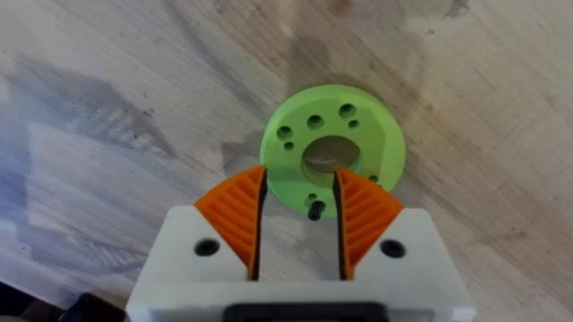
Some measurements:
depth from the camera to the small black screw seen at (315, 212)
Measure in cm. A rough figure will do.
It's 21 centimeters away.

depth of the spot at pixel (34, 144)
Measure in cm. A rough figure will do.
It's 23 centimeters away.

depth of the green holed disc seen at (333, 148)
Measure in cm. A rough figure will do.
It's 21 centimeters away.

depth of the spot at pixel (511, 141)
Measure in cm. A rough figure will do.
It's 21 centimeters away.

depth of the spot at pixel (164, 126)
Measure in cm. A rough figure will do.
It's 22 centimeters away.

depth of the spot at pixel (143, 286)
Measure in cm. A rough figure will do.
It's 11 centimeters away.

